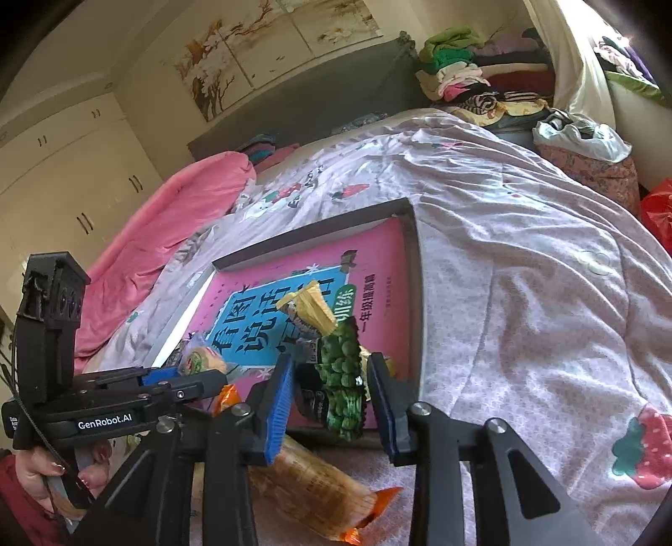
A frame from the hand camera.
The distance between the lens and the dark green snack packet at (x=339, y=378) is 4.3 inches.
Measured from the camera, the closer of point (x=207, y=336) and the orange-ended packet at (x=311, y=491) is the orange-ended packet at (x=311, y=491).
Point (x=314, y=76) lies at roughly 57.4 inches from the camera.
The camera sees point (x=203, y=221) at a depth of 30.4 inches.
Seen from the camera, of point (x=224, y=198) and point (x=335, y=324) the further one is point (x=224, y=198).
